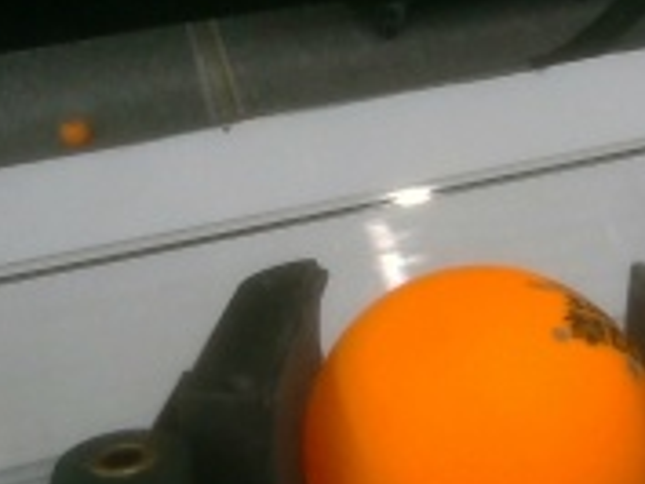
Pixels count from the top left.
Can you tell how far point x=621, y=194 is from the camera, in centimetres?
26.1 centimetres
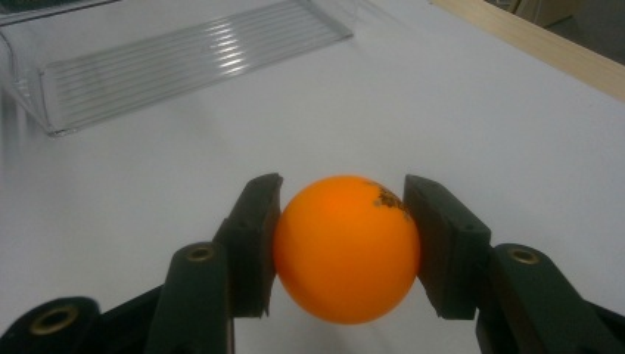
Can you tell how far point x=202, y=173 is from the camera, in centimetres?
19.4 centimetres
